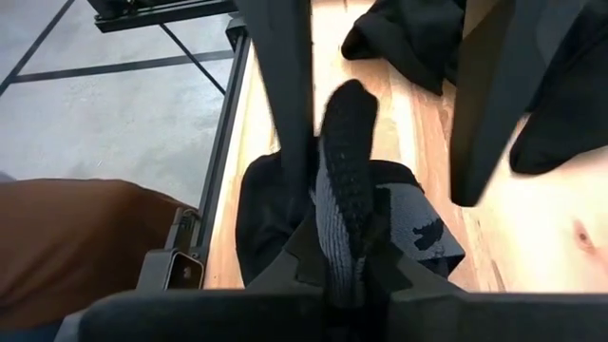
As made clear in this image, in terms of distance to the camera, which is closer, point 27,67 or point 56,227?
point 56,227

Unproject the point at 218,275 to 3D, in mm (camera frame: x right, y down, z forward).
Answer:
(-77, 92, 276)

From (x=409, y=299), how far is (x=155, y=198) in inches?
26.11

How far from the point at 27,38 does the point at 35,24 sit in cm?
17.5

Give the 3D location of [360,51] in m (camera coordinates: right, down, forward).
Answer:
(0.070, -0.153, 0.384)

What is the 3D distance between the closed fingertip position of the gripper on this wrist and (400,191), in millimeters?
32

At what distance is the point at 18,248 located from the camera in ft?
1.618

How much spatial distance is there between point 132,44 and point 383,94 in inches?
79.99

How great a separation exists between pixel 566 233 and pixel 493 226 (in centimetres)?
5.3

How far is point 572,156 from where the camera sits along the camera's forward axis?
0.265 m

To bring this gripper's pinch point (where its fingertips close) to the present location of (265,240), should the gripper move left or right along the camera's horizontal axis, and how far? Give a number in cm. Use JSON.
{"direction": "left", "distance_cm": 4.6}

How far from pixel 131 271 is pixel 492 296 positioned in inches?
28.34

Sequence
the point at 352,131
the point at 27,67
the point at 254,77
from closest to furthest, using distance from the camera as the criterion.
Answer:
1. the point at 352,131
2. the point at 254,77
3. the point at 27,67

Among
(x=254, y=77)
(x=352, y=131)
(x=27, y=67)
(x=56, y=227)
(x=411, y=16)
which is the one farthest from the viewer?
(x=27, y=67)

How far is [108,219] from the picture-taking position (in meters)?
0.543

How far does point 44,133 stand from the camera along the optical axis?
1.603 meters

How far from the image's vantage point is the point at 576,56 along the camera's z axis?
0.268 meters

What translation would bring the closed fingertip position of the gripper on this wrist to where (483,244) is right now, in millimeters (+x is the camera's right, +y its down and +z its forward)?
(136, 39, 142)

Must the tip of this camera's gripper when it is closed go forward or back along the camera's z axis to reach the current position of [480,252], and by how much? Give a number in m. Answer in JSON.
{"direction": "forward", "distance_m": 0.140}

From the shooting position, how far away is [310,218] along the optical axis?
0.094 metres

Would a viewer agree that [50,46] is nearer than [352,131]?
No

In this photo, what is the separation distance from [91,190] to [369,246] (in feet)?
2.050

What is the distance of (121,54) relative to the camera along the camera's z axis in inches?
72.52

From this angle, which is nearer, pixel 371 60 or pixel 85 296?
pixel 371 60

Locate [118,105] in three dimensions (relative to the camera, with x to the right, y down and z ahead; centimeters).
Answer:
(-97.3, -35.7, 159.6)

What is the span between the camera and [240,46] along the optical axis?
1.478ft

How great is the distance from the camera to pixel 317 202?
0.082 m
